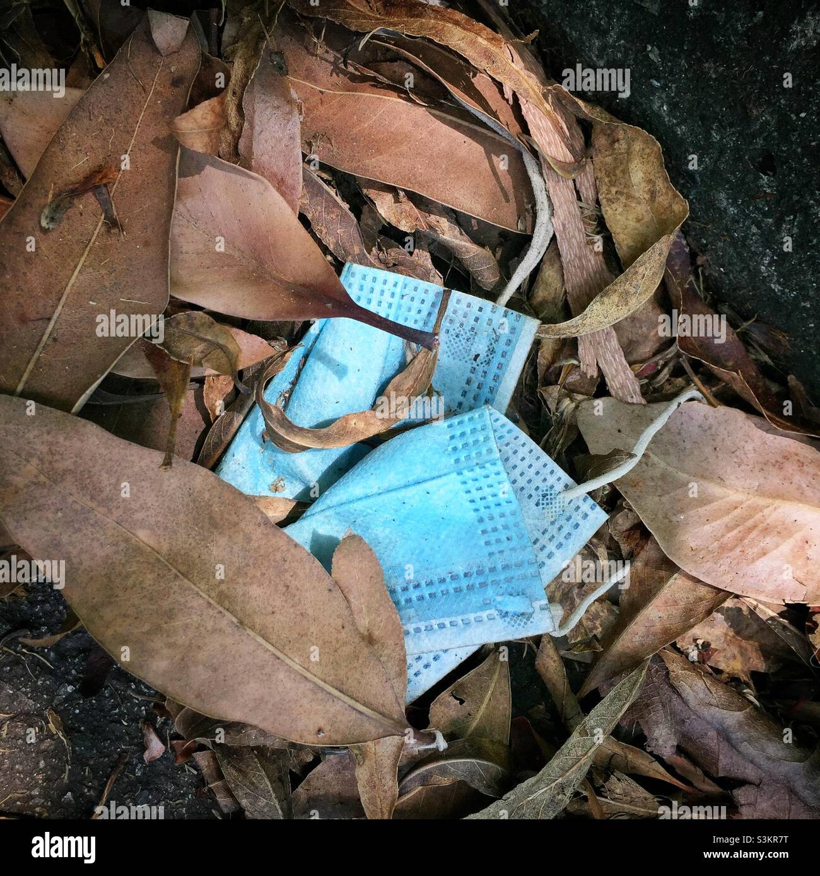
> teleop here, will the discarded blue surgical face mask near <458, 534> fit between the pads at 4 centimeters open? Yes or no?
no
> How wide must the gripper open to fit around the shriveled leaf near <251, 251>, in centimeters?
3.4 centimeters
> wondering how long the shriveled leaf near <251, 251> is
Answer in centimeters.
7.6 centimeters
